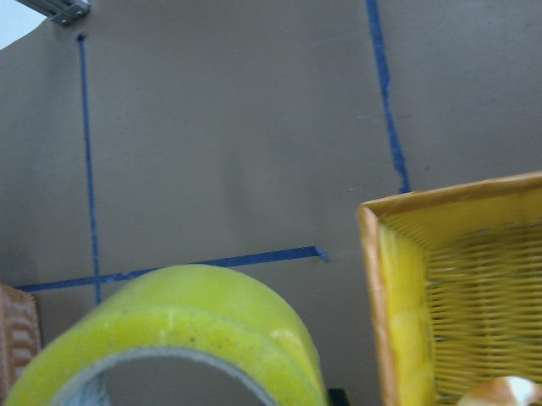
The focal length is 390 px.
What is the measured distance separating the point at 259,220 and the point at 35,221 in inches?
14.73

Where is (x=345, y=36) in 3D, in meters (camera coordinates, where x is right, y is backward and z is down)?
(0.071, -0.383, -0.162)

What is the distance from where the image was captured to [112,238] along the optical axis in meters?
0.502

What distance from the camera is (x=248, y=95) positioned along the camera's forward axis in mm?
428

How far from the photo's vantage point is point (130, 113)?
50.8 centimetres

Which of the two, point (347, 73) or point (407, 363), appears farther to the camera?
point (347, 73)

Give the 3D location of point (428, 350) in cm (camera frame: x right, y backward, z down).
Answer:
(12.2, -30.5, 11.6)

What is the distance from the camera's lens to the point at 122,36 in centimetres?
52.8

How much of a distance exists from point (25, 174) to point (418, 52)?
0.573 meters

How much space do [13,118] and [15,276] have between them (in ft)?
0.823

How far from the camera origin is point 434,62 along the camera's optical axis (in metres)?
0.343

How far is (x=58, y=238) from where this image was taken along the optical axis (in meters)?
0.548

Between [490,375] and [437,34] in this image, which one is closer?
[490,375]

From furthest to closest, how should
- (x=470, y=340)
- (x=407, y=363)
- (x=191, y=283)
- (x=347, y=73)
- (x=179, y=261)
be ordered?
(x=179, y=261), (x=347, y=73), (x=470, y=340), (x=407, y=363), (x=191, y=283)

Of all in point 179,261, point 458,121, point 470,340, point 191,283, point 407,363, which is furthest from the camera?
point 179,261

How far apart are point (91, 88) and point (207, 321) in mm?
535

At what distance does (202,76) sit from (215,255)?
0.688 ft

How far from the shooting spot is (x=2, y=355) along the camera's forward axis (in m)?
0.480

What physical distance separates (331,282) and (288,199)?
0.092 meters

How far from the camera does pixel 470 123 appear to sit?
326mm

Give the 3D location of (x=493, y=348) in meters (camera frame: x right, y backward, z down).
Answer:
(0.167, -0.294, 0.111)

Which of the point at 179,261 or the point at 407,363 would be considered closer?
the point at 407,363

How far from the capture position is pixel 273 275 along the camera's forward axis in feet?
1.292
